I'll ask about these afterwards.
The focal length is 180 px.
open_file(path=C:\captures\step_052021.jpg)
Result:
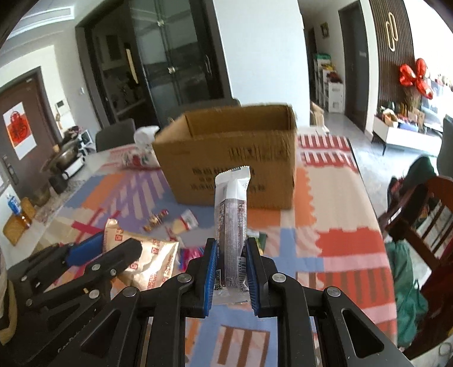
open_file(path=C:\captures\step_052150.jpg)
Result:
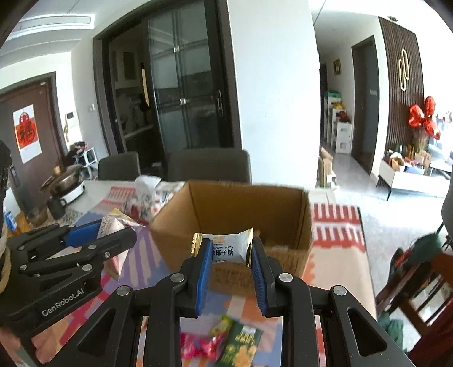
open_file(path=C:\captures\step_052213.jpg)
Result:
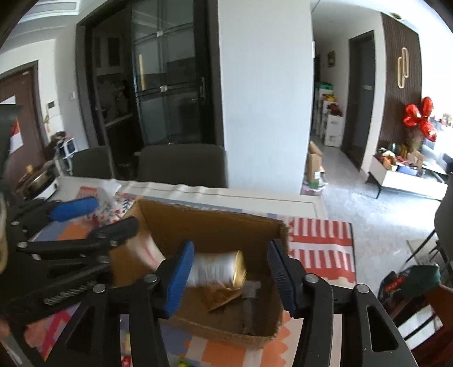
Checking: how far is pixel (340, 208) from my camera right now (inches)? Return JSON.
{"answer_in": 59.6}
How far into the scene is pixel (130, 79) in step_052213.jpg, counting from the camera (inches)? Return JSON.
{"answer_in": 48.8}
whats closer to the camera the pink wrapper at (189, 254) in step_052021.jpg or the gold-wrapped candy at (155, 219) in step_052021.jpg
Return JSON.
{"answer": "pink wrapper"}
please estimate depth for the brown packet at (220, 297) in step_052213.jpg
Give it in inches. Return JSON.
{"answer_in": 9.4}
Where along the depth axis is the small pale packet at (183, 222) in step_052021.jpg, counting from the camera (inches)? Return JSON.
{"answer_in": 12.5}
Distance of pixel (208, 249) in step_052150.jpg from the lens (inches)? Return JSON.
{"answer_in": 3.9}
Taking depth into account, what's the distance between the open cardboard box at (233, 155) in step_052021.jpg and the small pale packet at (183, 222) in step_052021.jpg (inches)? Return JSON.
{"answer_in": 6.0}
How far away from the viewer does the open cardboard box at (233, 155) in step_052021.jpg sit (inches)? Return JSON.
{"answer_in": 10.1}
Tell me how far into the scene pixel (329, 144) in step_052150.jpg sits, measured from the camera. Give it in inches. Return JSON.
{"answer_in": 130.5}
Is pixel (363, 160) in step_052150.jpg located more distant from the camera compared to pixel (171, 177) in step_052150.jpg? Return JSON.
{"answer": true}
